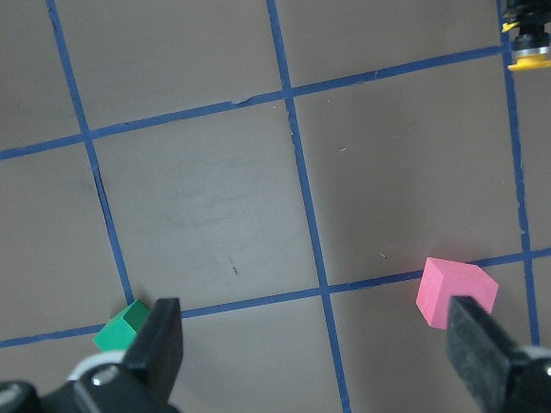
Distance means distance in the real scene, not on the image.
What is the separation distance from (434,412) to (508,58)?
433 mm

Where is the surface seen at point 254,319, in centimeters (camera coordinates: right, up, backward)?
(-2.6, -13.9, -55.1)

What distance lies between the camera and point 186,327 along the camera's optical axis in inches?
22.02

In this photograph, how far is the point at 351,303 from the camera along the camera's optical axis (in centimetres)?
53.9

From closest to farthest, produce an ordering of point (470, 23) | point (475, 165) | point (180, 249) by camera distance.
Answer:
point (470, 23) → point (475, 165) → point (180, 249)

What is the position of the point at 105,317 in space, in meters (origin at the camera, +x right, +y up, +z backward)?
(-0.213, -0.139, -0.564)

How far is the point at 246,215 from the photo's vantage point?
525 millimetres

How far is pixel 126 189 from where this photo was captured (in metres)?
0.528

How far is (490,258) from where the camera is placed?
0.517 m

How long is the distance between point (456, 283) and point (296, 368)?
0.747 feet

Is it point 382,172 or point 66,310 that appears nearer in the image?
point 382,172

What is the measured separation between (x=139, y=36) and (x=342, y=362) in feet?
1.487

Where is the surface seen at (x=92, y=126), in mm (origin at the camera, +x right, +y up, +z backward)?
(-211, 92, -514)

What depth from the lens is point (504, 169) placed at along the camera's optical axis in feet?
1.623

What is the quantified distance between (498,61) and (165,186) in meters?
0.396

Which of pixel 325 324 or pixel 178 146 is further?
pixel 325 324

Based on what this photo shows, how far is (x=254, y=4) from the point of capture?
1.561 feet

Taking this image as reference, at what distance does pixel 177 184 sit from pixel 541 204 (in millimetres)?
420

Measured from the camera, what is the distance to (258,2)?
47.5 cm

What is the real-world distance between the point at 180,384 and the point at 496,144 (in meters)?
0.482

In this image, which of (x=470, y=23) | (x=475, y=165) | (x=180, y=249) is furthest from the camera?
(x=180, y=249)

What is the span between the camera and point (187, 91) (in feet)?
1.638
